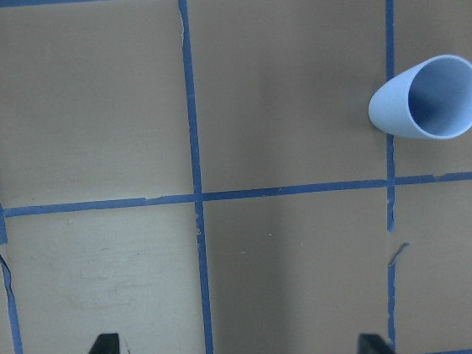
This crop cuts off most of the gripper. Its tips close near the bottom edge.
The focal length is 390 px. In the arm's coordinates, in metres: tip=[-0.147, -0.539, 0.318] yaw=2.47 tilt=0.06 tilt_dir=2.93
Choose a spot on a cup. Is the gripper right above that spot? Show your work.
Cup: pixel (424, 103)
Where the gripper would land: (204, 227)
Offset right in the picture: about 0.256 m
Offset up in the picture: about 0.141 m
Picture right, in the arm's axes = (cos(yaw), sin(yaw)) = (cos(2.47), sin(2.47)) = (-0.783, 0.622)
Picture up, in the arm's axes = (-sin(yaw), cos(yaw)) = (-0.622, -0.783)
Move = offset right * picture right + offset up * picture up = 0.256 * (-0.783, 0.622) + 0.141 * (-0.622, -0.783) = (-0.288, 0.049) m
Target = tip + move = (-0.147, -0.539) + (-0.288, 0.049) = (-0.435, -0.490) m
Length of the move = sqrt((-0.288)^2 + 0.049^2) = 0.292 m
Lined up (within 0.02 m)? 0.292 >= 0.02, so no
